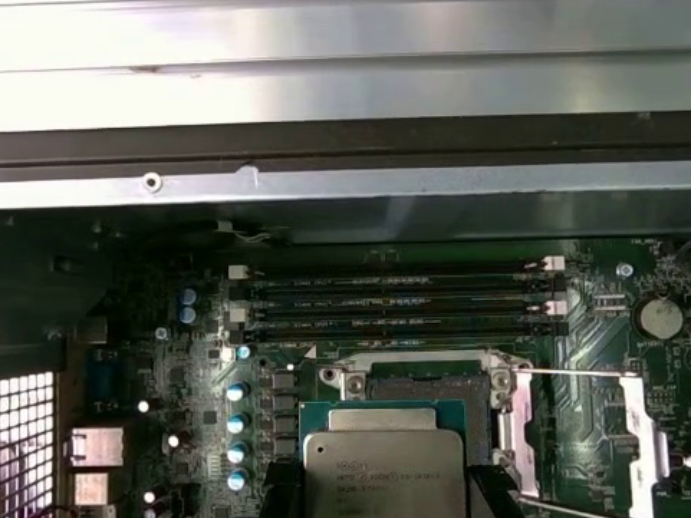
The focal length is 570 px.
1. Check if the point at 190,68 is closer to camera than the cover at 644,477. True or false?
false
